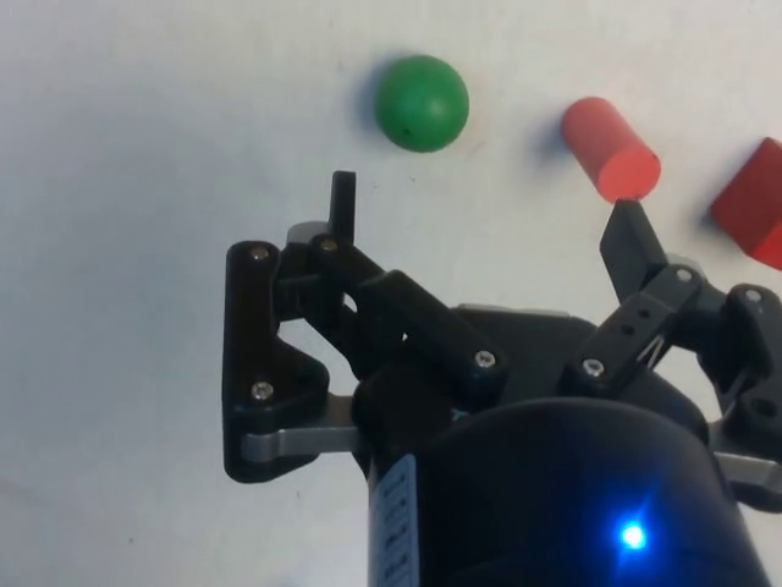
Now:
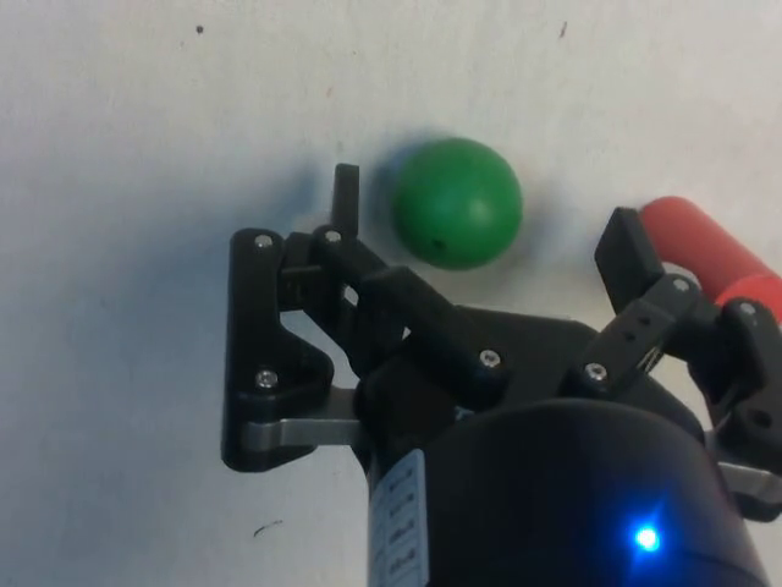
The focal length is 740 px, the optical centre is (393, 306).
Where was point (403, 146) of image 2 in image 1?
[386, 62]
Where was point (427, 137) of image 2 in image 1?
[403, 56]
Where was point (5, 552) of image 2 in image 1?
[112, 374]
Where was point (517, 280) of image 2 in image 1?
[478, 165]
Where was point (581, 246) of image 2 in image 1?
[525, 137]
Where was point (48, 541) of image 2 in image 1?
[143, 366]
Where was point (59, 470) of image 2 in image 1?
[150, 310]
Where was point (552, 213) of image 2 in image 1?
[501, 112]
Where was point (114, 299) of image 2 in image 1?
[185, 180]
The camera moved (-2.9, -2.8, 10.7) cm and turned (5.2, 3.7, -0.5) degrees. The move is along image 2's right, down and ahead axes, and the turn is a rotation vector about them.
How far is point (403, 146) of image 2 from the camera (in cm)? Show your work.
In image 1: (386, 62)
Lens distortion: small
Without the rotation = (386, 62) rotated by (-5.2, -3.7, 0.5) degrees = (341, 134)
Shift in x = 341 - 403 = -62 px
Pixels from centre = 341 - 393 = -52 px
Depth = (focal length * move right - pixels from centre * move ahead) / shift = (740 * (-2.9) - (-52) * 10.7) / (-62) = (-2146 - (-556.4)) / (-62) = -1589.6 / (-62) = 25.6 cm
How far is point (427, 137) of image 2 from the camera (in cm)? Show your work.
In image 1: (403, 56)
Lens distortion: small
Without the rotation = (403, 56) rotated by (-5.2, -3.7, 0.5) degrees = (357, 128)
Shift in x = 357 - 427 = -70 px
Pixels from centre = 357 - 393 = -36 px
Depth = (focal length * move right - pixels from centre * move ahead) / shift = (740 * (-2.9) - (-36) * 10.7) / (-70) = (-2146 - (-385.2)) / (-70) = -1760.8 / (-70) = 25.2 cm
